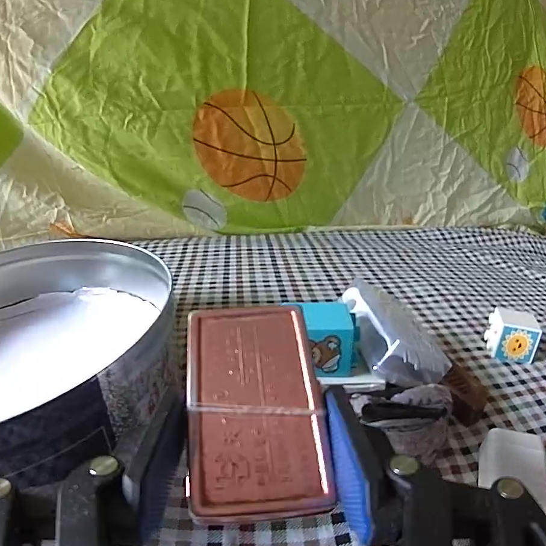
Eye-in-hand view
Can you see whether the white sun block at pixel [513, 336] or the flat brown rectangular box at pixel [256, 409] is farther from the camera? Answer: The white sun block.
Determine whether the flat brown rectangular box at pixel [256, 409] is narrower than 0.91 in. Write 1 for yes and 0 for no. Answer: 0
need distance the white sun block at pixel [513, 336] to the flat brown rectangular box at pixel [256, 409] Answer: 9.3 in.
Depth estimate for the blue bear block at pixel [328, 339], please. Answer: 7.4 in.
